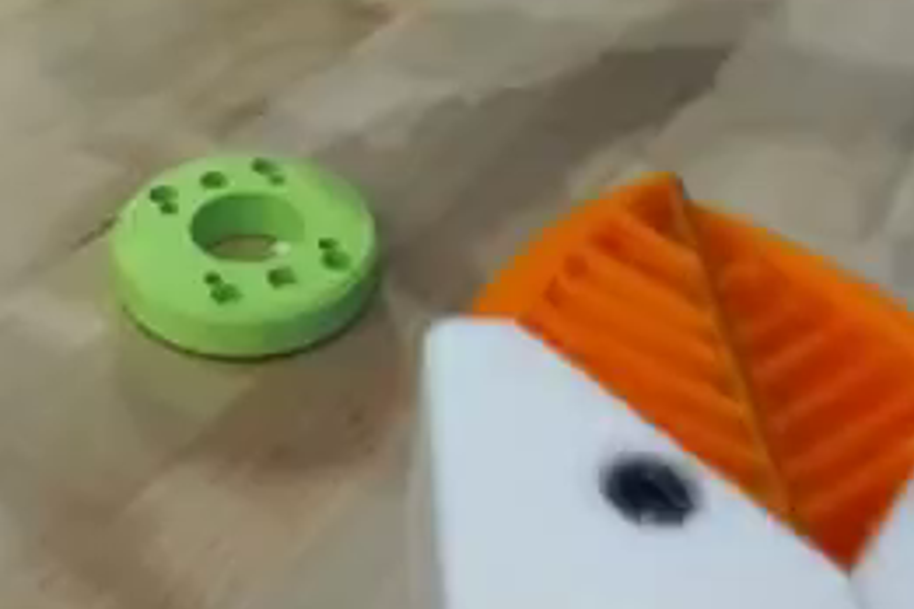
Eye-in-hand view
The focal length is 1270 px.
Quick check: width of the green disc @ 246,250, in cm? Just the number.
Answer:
8.6
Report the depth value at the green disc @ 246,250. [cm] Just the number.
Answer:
44.4
